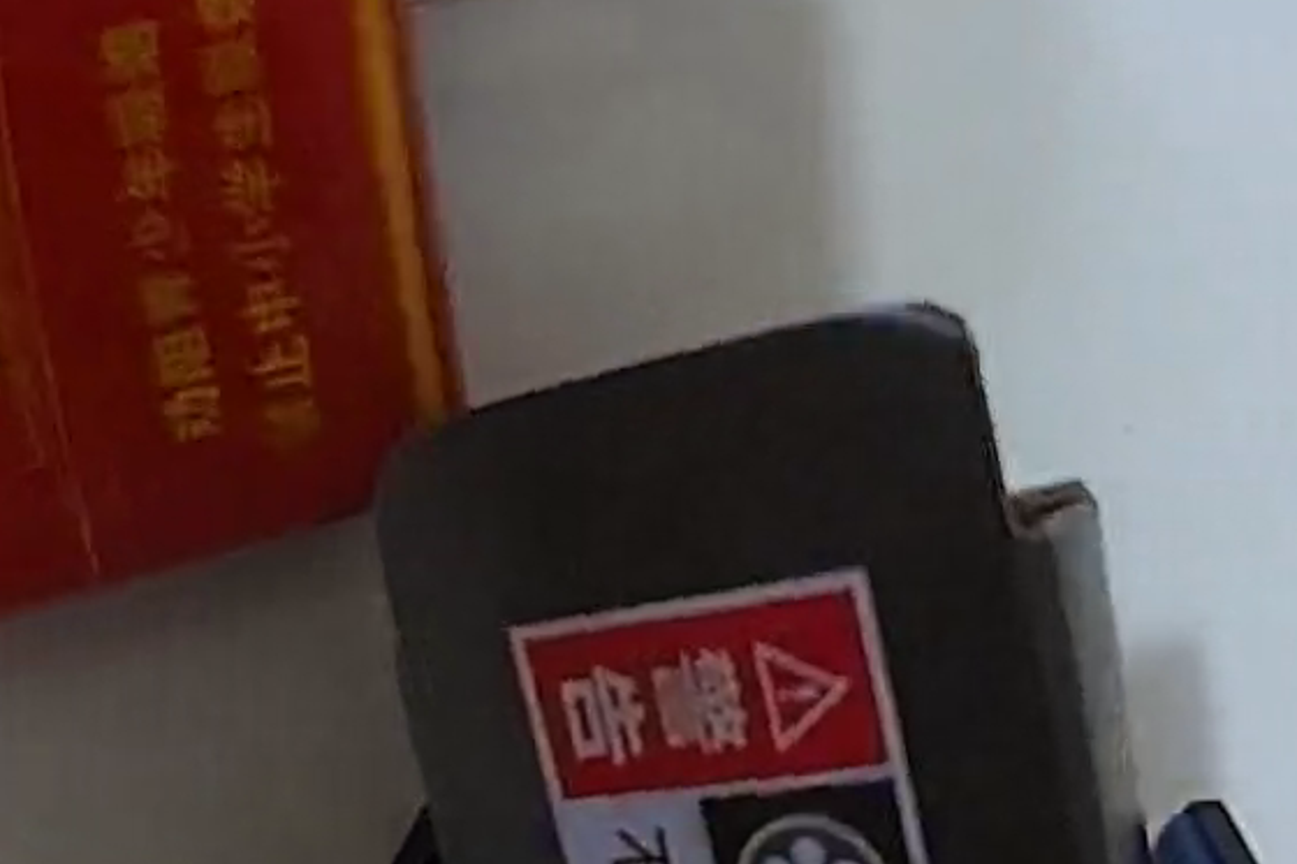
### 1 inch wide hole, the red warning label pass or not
yes

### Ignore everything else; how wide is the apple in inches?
I can't see the apple here.

